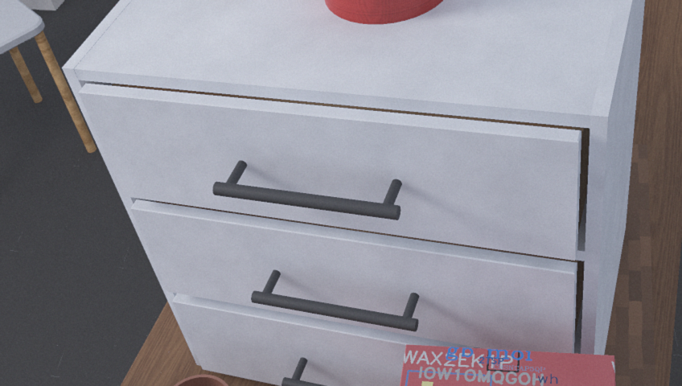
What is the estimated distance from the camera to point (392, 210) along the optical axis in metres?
0.655

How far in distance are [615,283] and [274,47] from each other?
1.638 feet

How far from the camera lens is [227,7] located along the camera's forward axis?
760 mm

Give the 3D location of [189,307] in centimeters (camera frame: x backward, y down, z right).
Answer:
(-90.9, 11.4, -15.1)

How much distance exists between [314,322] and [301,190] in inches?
7.34

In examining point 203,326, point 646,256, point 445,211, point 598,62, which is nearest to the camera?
point 598,62

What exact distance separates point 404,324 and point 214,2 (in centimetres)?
31.3

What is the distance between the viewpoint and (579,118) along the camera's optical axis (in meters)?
0.599

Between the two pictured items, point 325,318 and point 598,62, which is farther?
point 325,318

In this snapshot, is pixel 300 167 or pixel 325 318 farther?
pixel 325 318

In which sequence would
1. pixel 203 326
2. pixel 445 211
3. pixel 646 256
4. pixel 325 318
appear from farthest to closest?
pixel 646 256 → pixel 203 326 → pixel 325 318 → pixel 445 211

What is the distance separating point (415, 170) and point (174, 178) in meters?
0.220

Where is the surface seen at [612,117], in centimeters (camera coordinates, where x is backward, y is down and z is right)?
(-62.8, -5.2, 18.7)

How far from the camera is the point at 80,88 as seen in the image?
2.440ft

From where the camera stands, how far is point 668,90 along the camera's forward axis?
1.220 meters

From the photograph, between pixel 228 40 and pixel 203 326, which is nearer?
pixel 228 40

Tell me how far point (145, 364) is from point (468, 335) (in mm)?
413

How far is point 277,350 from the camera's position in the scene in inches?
35.88

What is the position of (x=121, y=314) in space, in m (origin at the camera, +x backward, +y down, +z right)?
(-2.281, 0.303, -0.550)

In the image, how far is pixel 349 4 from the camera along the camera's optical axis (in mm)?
704

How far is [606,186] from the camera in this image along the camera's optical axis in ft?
2.170

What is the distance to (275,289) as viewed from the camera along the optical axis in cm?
83.6

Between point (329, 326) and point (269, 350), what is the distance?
0.091 m
